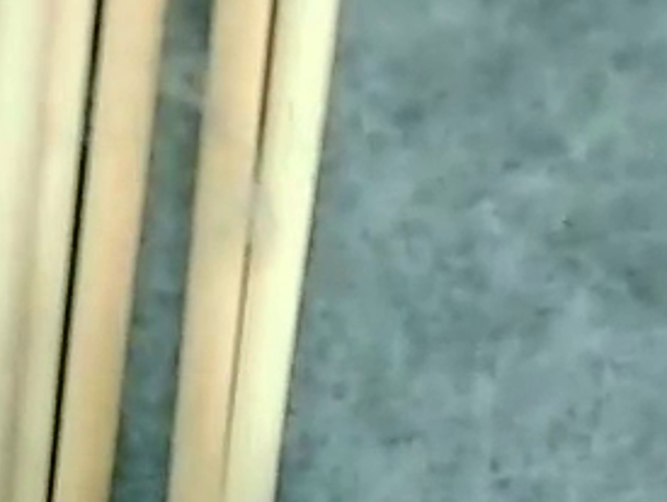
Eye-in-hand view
(1) What's the distance from my viewpoint to the spot at 500,449? Use inches. Roughly is fine. Reply in plain English.
Solution: The scene depth at the spot at 500,449 is 5 inches.
(2) Estimate depth: the spot at 437,170. Use inches. Roughly is fine. Reply in plain English.
Solution: From the lens, the spot at 437,170 is about 4 inches away.
(3) 5.3 inches — is the edge chopsticks located at 270,156 closer than that to the camera?
Solution: yes
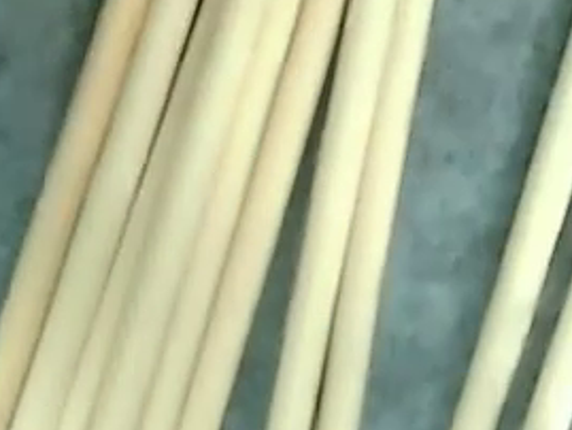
(4) What's the distance from my viewpoint to the spot at 505,162? Use inches. Roughly is fine. Reply in plain English.
Solution: The scene depth at the spot at 505,162 is 5 inches.
(5) Estimate depth: the spot at 477,365. Use inches. Roughly is fine. Reply in plain English.
Solution: From the lens, the spot at 477,365 is about 5 inches away.
(6) 4 inches — is the loose chopsticks located at 243,109 closer than that to the camera?
Solution: no
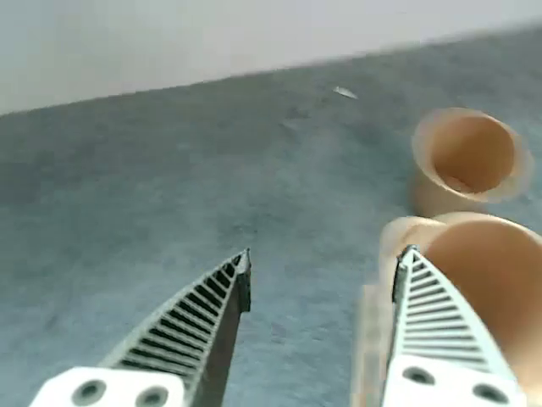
(7) What's the distance from my viewpoint to the spot at 312,239? Use inches. Roughly is fine. Reply in plain English.
Solution: The scene depth at the spot at 312,239 is 15 inches.
(8) Estimate depth: the spot at 60,156. Use inches. Roughly is fine. Reply in plain English.
Solution: From the lens, the spot at 60,156 is about 18 inches away.
(9) 10 inches — is the spot at 300,204 closer than that to the camera?
Solution: no
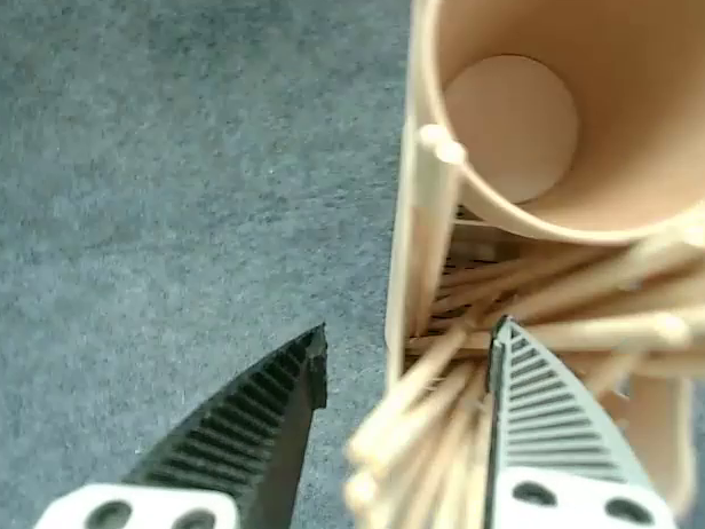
(10) What's the distance from my viewpoint to the spot at 118,357? Use inches. Roughly is fine. Reply in plain English.
Solution: The scene depth at the spot at 118,357 is 12 inches.
(11) Estimate depth: the spot at 234,125. Use inches. Roughly is fine. Reply in plain English.
Solution: From the lens, the spot at 234,125 is about 11 inches away.
(12) 7.5 inches — is the spot at 80,478 closer than that to the camera?
Solution: no
